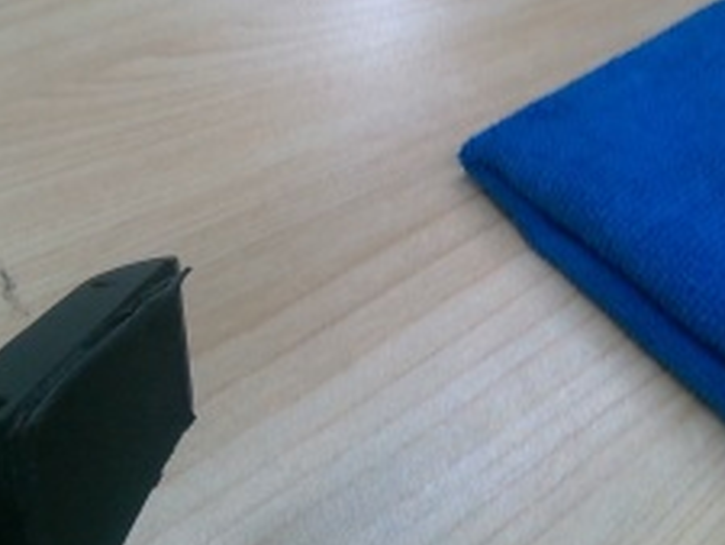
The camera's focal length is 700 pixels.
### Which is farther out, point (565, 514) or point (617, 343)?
point (617, 343)

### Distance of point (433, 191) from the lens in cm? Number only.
18.8

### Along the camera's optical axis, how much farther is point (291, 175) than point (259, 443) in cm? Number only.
4.3

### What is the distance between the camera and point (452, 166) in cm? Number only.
19.3

